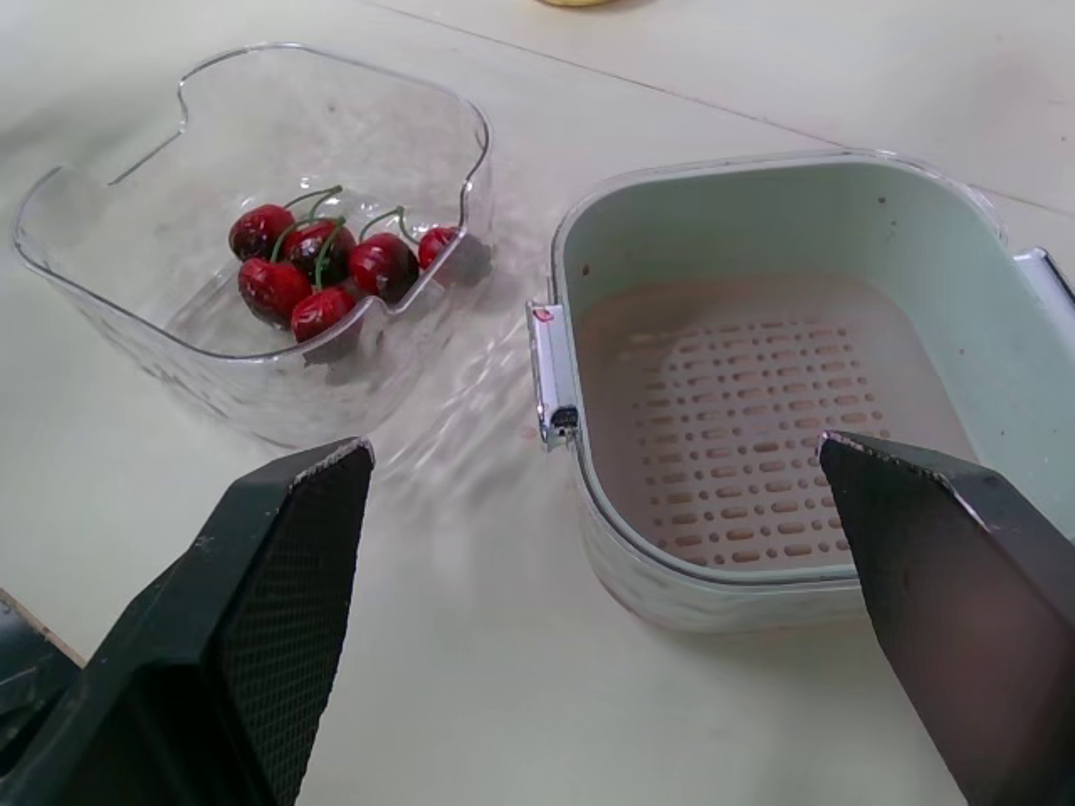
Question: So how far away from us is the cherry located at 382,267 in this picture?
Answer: 11 in.

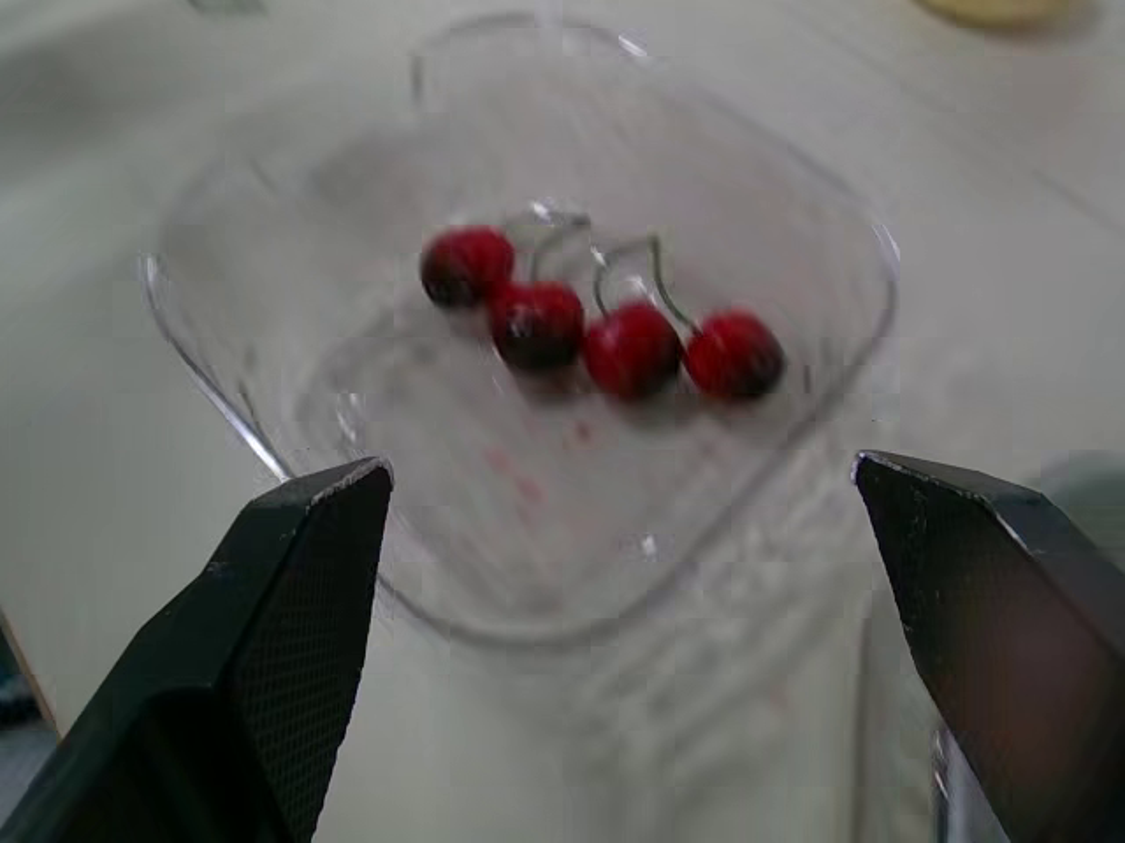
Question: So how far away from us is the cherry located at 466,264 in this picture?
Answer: 9 in.

